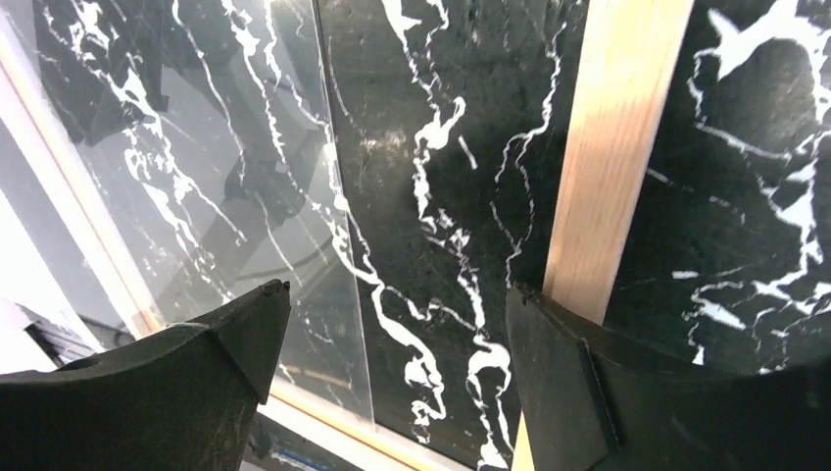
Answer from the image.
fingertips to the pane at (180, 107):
0.14 m
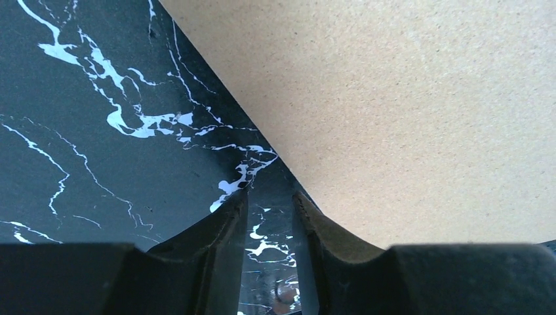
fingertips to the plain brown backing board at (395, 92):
0.08 m
